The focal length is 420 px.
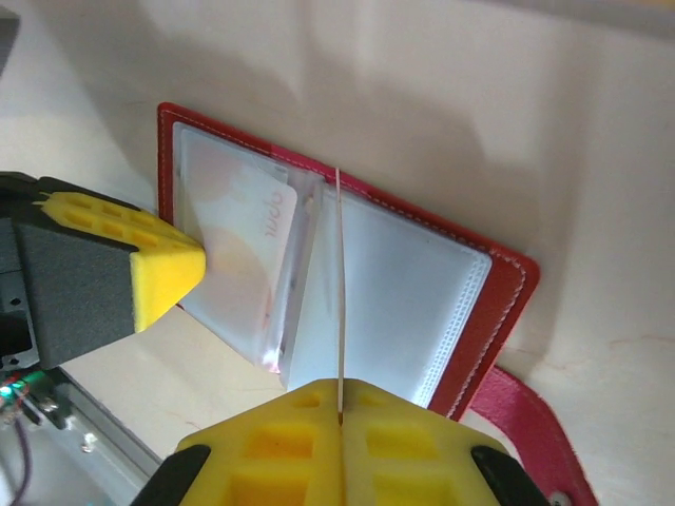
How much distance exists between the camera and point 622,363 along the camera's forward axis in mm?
114

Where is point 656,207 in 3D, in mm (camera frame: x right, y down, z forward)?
(77, -11, 99)

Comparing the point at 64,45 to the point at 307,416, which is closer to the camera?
the point at 307,416

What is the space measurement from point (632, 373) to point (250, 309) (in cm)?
13.7

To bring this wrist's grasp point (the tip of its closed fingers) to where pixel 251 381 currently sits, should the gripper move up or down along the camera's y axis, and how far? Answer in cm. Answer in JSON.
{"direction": "down", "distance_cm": 3.2}

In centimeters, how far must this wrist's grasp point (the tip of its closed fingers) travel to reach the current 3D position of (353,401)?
1.6

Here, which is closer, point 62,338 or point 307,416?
point 307,416

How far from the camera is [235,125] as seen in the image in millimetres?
161

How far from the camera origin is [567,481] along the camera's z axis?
0.431 feet

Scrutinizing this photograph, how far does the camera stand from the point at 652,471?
4.68 inches

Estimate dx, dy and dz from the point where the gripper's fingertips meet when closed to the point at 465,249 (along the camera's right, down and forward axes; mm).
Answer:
(36, -35, 25)

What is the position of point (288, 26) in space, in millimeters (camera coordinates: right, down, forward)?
(-15, -75, 136)

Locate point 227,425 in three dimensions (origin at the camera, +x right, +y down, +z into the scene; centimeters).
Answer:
(-1.8, 2.9, 7.0)

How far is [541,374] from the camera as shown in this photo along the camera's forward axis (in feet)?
0.42

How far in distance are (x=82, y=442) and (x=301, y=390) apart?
1.297 ft

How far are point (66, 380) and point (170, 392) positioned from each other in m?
0.16

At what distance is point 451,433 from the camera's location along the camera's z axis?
0.07 m

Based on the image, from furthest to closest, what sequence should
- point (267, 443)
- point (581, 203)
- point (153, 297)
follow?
point (153, 297)
point (581, 203)
point (267, 443)

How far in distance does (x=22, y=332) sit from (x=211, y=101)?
11.1cm

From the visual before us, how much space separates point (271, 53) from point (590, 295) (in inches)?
4.95

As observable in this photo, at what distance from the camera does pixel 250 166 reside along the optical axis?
154 millimetres

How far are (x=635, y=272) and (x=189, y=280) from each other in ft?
0.52

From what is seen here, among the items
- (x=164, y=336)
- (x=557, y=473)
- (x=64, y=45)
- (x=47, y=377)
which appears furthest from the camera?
(x=47, y=377)

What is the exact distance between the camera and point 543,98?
104 millimetres

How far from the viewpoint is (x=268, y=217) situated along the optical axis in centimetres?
15.7

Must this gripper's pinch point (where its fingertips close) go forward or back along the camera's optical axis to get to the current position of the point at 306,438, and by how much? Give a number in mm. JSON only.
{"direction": "back", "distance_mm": 23}
